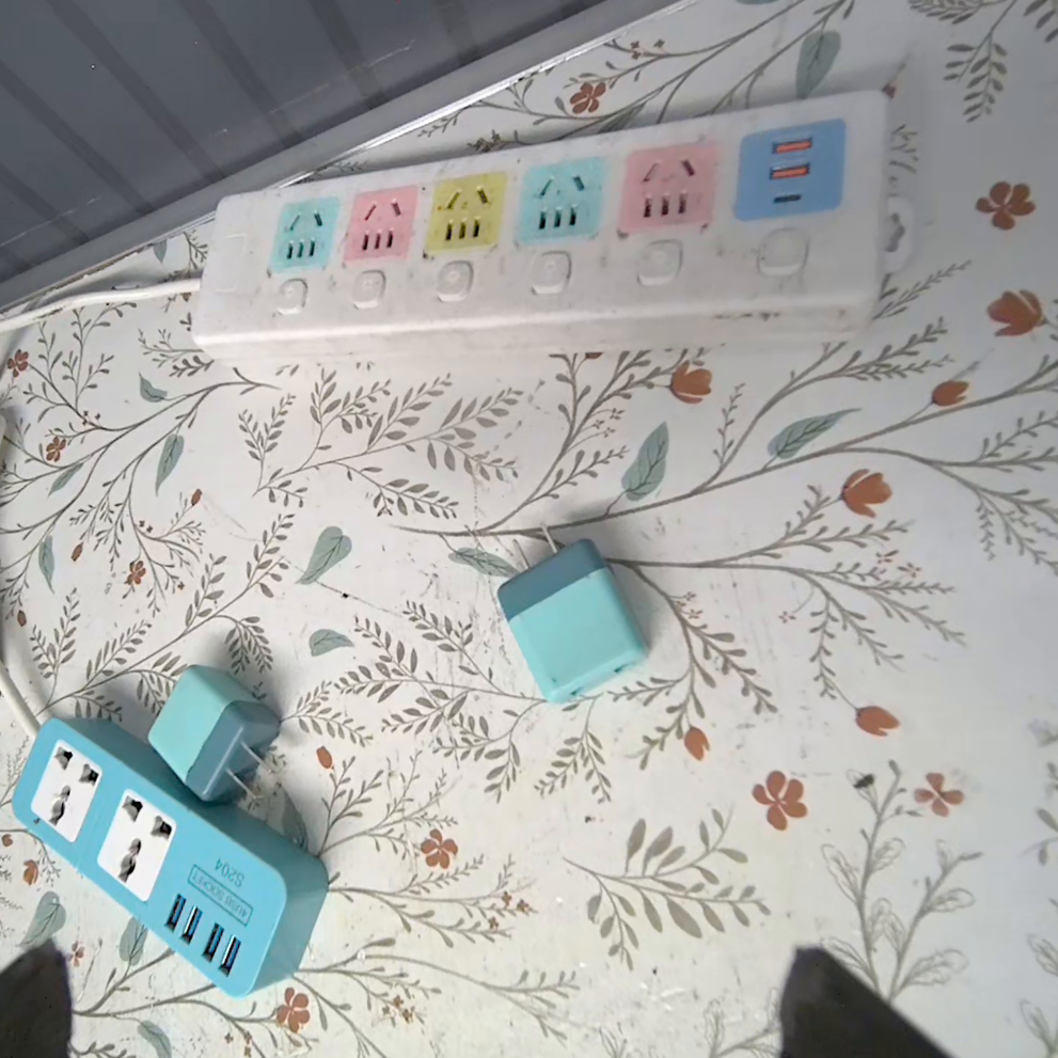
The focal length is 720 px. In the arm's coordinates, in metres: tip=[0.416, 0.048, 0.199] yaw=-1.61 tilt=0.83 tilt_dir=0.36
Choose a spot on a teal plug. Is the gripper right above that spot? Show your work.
Teal plug: pixel (567, 613)
Spot straight below the gripper: (621, 868)
Offset right in the image: about -0.009 m
Offset up in the image: about 0.083 m
Image right, in the arm's axes = (cos(yaw), sin(yaw)) = (cos(-1.61), sin(-1.61)) = (-0.039, -0.999)
Image up, in the arm's axes = (-sin(yaw), cos(yaw)) = (0.999, -0.039)
Move = offset right * image right + offset up * image up = -0.009 * (-0.039, -0.999) + 0.083 * (0.999, -0.039) = (0.083, 0.006) m
Goal = tip + move = (0.416, 0.048) + (0.083, 0.006) = (0.499, 0.054) m
Distance to move = sqrt(0.083^2 + 0.006^2) = 0.083 m
Lined up (within 0.02 m)? 0.083 >= 0.02, so no
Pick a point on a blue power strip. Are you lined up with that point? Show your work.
Blue power strip: pixel (198, 867)
Spot straight below the gripper: (621, 868)
Offset right in the image: about -0.167 m
Offset up in the image: about -0.003 m
Image right, in the arm's axes = (cos(yaw), sin(yaw)) = (cos(-1.61), sin(-1.61)) = (-0.039, -0.999)
Image up, in the arm's axes = (-sin(yaw), cos(yaw)) = (0.999, -0.039)
Move = offset right * image right + offset up * image up = -0.167 * (-0.039, -0.999) + (-0.003) * (0.999, -0.039) = (0.004, 0.167) m
Goal = tip + move = (0.416, 0.048) + (0.004, 0.167) = (0.420, 0.215) m
Distance to move = sqrt(0.004^2 + 0.167^2) = 0.167 m
Lined up (within 0.02 m)? 0.167 >= 0.02, so no
